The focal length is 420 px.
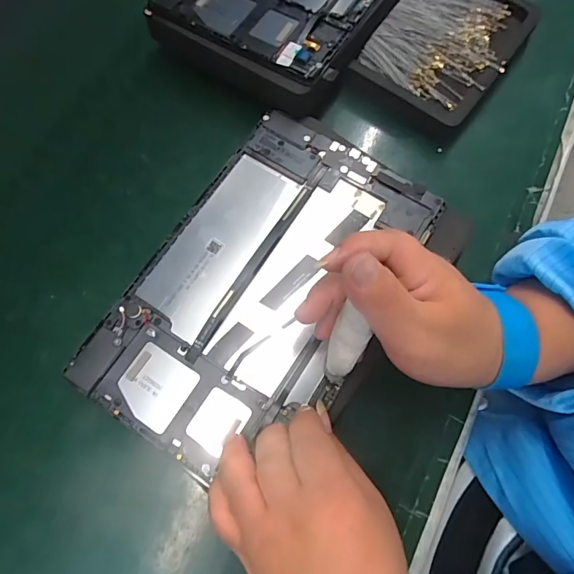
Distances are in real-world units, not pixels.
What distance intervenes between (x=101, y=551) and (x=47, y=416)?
90mm

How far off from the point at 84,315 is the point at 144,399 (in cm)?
8.5

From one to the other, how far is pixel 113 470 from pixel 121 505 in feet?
0.070

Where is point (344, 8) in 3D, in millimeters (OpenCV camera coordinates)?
(43, -213, 328)

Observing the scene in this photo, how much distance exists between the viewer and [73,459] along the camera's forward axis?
0.870 feet

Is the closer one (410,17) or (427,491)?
(427,491)

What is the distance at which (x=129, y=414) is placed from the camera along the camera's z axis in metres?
0.249

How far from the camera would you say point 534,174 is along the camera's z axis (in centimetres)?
34.9

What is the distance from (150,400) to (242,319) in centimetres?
7.5

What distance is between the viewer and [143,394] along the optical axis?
0.254 meters

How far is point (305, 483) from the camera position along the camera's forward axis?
200 millimetres

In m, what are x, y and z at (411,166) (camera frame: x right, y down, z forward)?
(0.099, -0.096, 0.346)

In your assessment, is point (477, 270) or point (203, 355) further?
point (477, 270)

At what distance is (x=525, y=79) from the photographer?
14.31 inches

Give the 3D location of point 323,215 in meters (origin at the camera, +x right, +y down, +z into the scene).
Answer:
(0.025, -0.050, 0.301)

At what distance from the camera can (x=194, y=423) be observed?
0.818 feet

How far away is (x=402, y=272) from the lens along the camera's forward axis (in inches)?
8.16

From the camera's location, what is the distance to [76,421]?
10.65 inches

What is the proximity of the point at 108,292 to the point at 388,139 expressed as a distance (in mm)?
251

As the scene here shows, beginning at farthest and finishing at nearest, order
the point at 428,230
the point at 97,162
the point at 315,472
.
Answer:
the point at 97,162
the point at 428,230
the point at 315,472

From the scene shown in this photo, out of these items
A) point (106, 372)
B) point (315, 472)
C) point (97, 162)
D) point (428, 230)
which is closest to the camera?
point (315, 472)

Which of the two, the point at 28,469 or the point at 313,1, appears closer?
the point at 28,469

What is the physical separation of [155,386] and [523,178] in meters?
0.319
